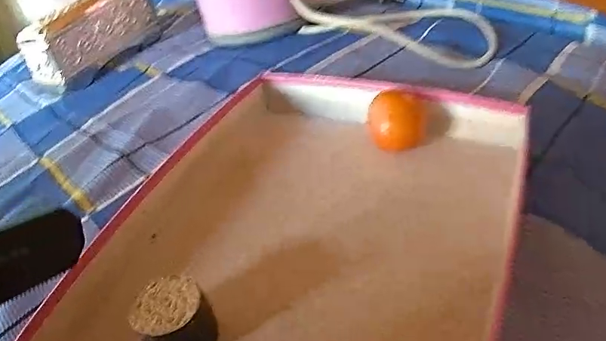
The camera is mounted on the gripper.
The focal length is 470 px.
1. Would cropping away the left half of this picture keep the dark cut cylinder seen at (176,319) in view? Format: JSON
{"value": "no"}
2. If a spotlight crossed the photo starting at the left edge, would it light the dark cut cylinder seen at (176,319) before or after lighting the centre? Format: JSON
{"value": "before"}
